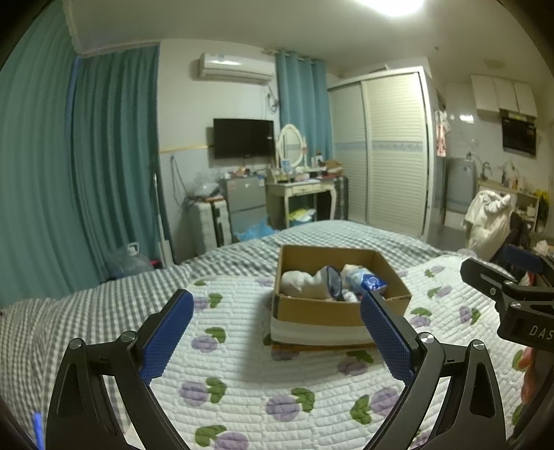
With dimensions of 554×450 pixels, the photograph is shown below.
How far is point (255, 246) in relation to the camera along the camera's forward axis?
65.6 cm

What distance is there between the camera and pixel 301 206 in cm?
257.4

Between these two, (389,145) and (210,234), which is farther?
(389,145)

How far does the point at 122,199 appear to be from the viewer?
1624 mm

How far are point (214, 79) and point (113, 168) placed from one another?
1357 millimetres

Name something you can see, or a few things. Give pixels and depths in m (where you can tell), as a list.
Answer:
- cardboard box [332,311]: 0.271 m
- flowered quilt [242,381]: 0.261 m
- bed [86,311]

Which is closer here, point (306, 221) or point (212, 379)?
point (212, 379)

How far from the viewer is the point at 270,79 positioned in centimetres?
203.5

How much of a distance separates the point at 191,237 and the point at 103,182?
43.01 inches

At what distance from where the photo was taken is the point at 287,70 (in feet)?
7.022

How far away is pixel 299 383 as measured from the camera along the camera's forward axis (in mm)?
252

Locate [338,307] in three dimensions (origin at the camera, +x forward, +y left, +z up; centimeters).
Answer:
(26.9, -8.6, -10.1)

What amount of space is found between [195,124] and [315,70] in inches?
74.01

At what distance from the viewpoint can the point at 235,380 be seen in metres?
0.261

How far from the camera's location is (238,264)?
21.23 inches

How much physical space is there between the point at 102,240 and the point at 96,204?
352 mm

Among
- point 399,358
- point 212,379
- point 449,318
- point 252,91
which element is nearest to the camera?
point 399,358

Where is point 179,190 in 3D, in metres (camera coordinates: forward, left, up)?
(1.903, 0.928, 0.415)
